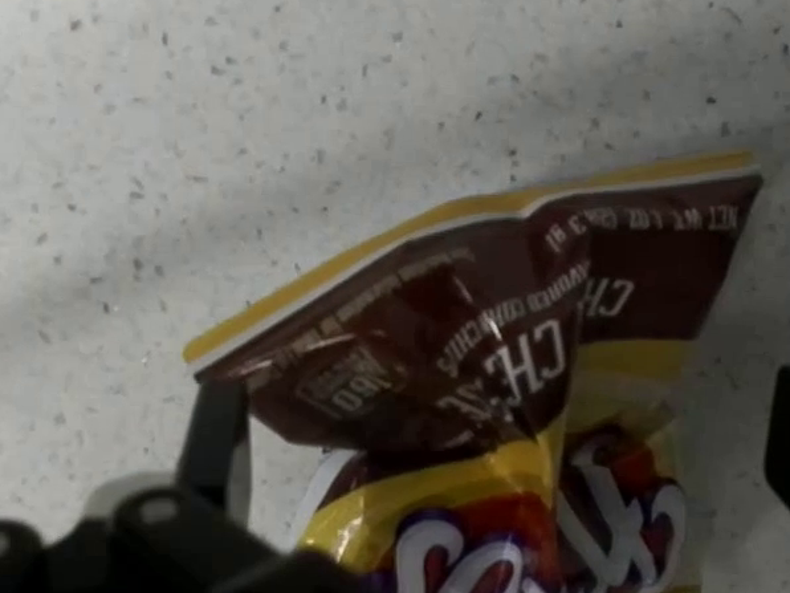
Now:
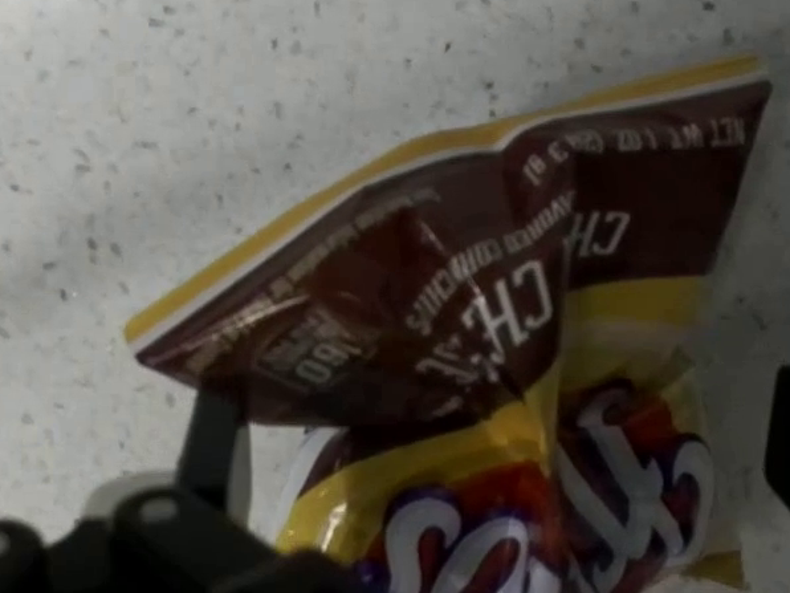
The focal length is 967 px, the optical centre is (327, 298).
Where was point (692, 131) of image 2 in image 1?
[693, 215]
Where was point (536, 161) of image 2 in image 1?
[557, 231]
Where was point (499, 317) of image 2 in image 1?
[519, 367]
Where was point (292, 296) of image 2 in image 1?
[339, 334]
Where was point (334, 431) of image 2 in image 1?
[353, 454]
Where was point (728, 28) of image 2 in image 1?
[726, 121]
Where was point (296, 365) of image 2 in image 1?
[333, 393]
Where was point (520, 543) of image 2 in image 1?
[514, 565]
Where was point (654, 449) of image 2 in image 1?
[636, 489]
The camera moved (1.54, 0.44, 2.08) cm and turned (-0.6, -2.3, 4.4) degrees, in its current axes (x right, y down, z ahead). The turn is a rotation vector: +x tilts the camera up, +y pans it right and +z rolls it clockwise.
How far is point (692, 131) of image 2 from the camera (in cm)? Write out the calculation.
In image 1: (693, 215)
Lens distortion: small
Without the rotation = (693, 215) rotated by (0.6, 2.3, -4.4) degrees = (730, 174)
Shift in y = 174 - 131 = 43 px
Pixels from centre = 174 - 298 = -124 px
Depth = (focal length * move down - pixels from centre * move ahead) / shift = (967 * 0.44 - (-124) * 2.08) / 43 = (425.48 - (-257.92)) / 43 = 683.4 / 43 = 15.9 cm
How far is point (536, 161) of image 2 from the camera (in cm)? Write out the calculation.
In image 1: (557, 231)
Lens distortion: small
Without the rotation = (557, 231) rotated by (0.6, 2.3, -4.4) degrees = (592, 201)
Shift in x = 592 - 536 = 56 px
Pixels from centre = 592 - 327 = 265 px
Depth = (focal length * move right - pixels from centre * move ahead) / shift = (967 * 1.54 - 265 * 2.08) / 56 = (1489.18 - 551.2) / 56 = 937.98 / 56 = 16.7 cm
